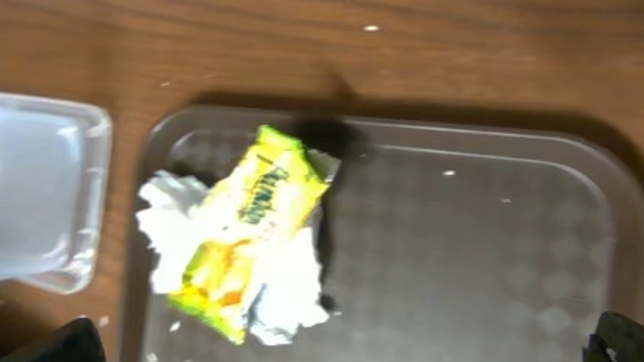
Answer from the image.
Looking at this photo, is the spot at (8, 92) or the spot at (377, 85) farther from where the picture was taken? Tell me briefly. Probably the spot at (8, 92).
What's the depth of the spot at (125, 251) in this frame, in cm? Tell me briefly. The camera is 35.4 cm from the spot at (125, 251).
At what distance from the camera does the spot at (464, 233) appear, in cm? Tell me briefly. The depth is 25.3 cm.
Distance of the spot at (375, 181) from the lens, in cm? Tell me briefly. Estimated at 27.5 cm.
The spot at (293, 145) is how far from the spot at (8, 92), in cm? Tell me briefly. Close to 31.1 cm.
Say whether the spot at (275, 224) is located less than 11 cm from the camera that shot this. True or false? false
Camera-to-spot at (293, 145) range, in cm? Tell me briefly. That's 24.5 cm.
